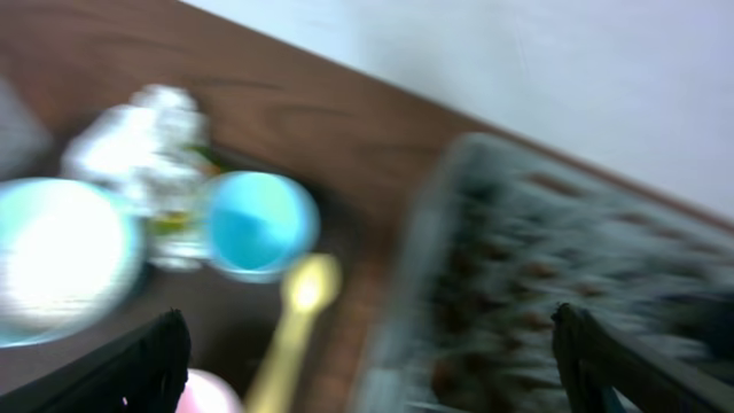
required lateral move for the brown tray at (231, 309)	left
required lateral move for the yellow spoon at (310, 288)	left
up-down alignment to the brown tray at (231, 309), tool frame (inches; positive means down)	6
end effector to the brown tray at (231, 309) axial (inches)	7
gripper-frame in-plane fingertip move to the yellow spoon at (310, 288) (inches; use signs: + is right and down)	(-2, 5)
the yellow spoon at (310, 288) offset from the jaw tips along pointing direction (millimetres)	196
